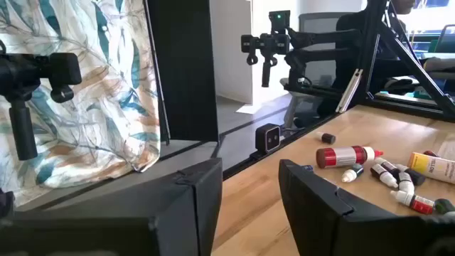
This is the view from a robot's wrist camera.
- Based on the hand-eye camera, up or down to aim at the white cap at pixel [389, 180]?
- Down
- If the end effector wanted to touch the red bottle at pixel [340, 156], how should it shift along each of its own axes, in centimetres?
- 17.5 centimetres right / 12.9 centimetres down / 25.9 centimetres forward
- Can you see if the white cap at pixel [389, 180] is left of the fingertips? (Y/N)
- N
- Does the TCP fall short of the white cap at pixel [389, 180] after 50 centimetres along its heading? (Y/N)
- N
